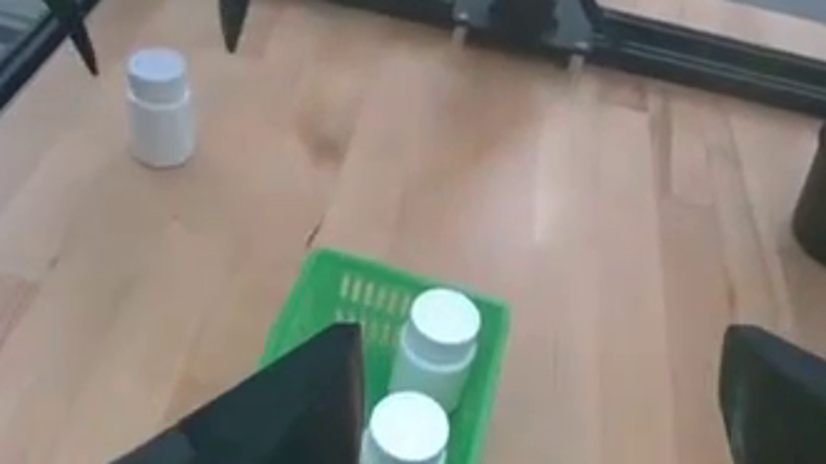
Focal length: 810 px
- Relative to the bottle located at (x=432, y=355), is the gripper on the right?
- Yes.
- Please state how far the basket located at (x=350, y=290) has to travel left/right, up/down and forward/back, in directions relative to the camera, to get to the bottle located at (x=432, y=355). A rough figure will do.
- Right by 49 mm, down by 30 mm and back by 49 mm.
